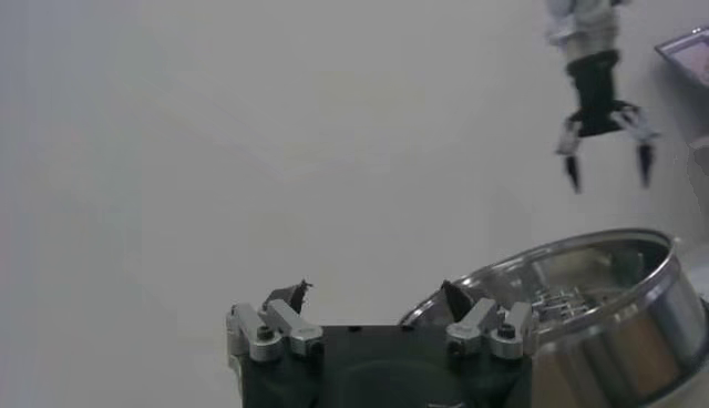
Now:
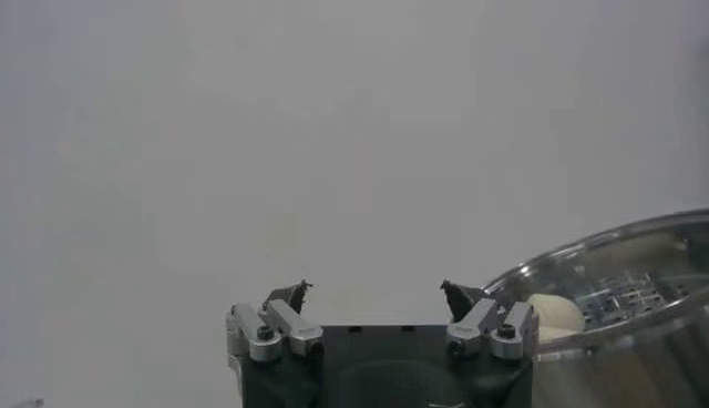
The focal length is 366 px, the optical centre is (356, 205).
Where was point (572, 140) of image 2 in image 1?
[518, 160]
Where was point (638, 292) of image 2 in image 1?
[568, 303]
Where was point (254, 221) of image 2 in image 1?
[202, 224]
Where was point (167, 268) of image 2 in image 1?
[104, 271]
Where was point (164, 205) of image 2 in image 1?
[104, 204]
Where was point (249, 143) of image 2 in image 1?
[202, 144]
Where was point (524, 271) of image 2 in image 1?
[467, 282]
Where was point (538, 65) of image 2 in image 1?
[490, 88]
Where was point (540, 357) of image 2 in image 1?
hidden
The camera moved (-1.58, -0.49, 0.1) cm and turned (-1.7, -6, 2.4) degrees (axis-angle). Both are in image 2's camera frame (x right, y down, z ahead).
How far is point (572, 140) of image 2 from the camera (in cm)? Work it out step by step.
Same point in image 1: (518, 160)
Lens distortion: small
Without the rotation = (518, 160) rotated by (1.7, 6, -2.4) degrees = (565, 138)
Shift in x = 565 - 572 = -7 px, too small to triangulate
Depth by eye ~ 75.7 cm
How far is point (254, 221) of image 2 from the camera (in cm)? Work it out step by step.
Same point in image 1: (202, 224)
Lens distortion: small
Without the rotation = (202, 224) rotated by (1.7, 6, -2.4) degrees = (246, 218)
Shift in x = 246 - 254 = -8 px, too small to triangulate
Depth by eye ~ 70.0 cm
